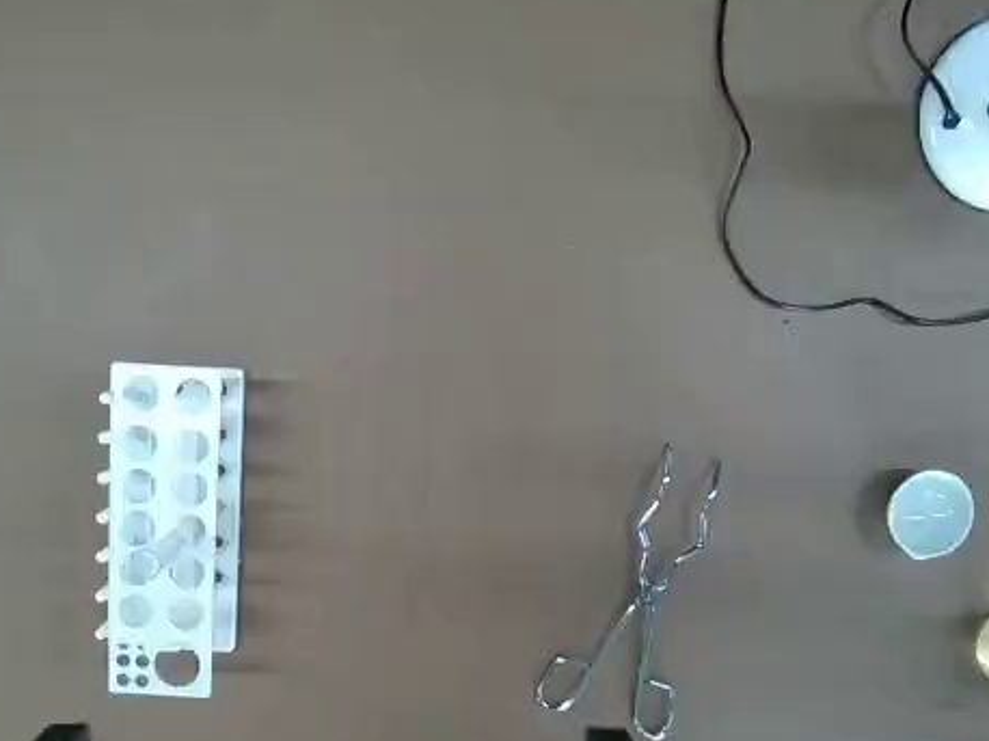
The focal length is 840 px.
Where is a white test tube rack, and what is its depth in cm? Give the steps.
Position in the image: (173, 532)
Endpoints: (165, 694), (174, 366)
Size in the image = √((174 - 165)² + (694 - 366)²) = 328 px
Actual size ≈ 21.9 cm
Depth = focal length · actual size / size in the image = 840 · 21.9 / 328 = 56.1 cm
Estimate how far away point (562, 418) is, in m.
0.640
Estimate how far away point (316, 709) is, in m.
0.668
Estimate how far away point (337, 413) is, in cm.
63.9
